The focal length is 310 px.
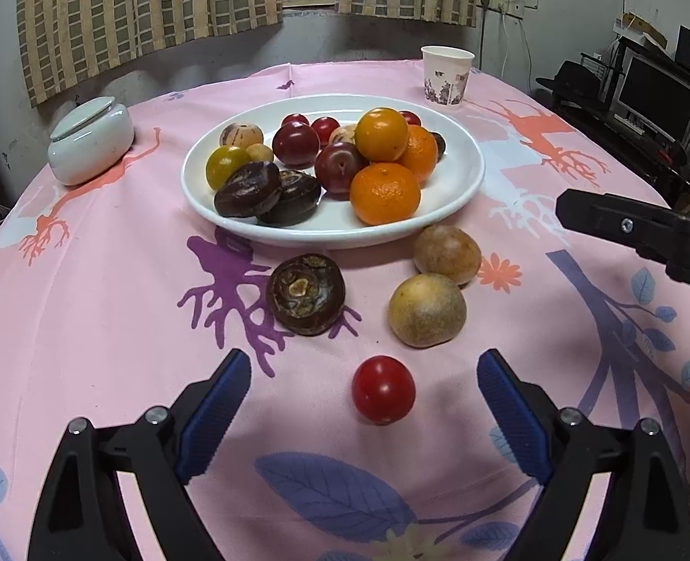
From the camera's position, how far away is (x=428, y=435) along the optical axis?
129mm

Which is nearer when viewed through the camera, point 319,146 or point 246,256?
point 246,256

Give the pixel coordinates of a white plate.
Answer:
(457,197)

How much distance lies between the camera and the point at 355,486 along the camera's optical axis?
11.6cm

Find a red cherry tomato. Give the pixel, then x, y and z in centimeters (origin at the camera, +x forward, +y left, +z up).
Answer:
(383,389), at (12.4, -1.6, -4.5)

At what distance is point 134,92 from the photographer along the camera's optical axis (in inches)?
28.24

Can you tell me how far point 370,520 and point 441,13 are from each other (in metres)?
1.087

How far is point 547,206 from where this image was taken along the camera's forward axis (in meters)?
0.230

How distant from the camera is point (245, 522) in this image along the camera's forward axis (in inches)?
4.03

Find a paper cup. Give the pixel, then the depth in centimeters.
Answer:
[447, 74], 32.1 centimeters

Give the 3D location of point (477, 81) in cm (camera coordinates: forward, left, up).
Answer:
(45.7, -24.2, 36.8)

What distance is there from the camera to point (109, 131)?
0.912ft

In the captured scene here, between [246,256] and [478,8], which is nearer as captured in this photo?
[246,256]

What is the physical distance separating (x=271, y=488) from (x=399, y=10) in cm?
101.8

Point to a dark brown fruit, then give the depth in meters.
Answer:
(306, 294), 0.156 meters

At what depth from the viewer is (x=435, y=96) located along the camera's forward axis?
0.354 m

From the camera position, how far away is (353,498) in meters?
0.113

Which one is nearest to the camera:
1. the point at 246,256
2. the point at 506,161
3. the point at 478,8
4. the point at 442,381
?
the point at 442,381

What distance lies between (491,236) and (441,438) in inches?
5.86

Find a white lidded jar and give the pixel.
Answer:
(90, 141)

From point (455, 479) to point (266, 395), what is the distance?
0.322 feet

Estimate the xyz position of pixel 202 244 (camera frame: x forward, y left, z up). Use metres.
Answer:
(0.197, 0.097, 0.023)
